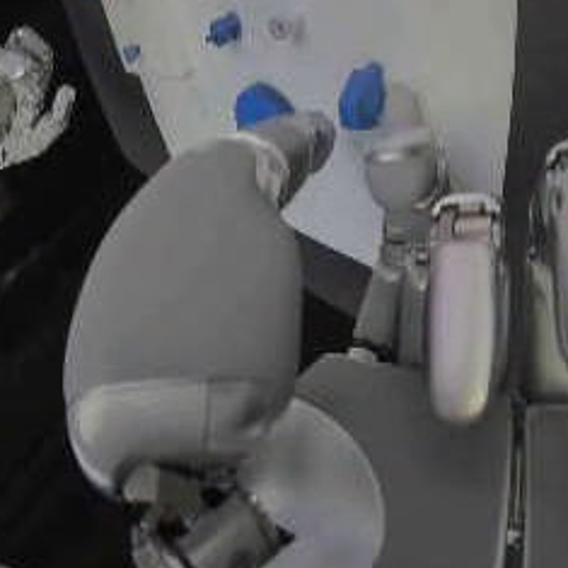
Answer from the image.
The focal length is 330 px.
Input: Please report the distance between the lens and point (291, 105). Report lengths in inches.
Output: Around 7.1 inches.
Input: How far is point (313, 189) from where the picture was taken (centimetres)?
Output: Close to 21.8 centimetres.
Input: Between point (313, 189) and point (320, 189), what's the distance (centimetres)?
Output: Close to 0.7 centimetres.
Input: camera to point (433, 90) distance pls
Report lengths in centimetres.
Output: That's 11.4 centimetres.
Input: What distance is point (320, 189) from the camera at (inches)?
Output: Looks like 8.4 inches.
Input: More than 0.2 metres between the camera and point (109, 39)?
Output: Yes
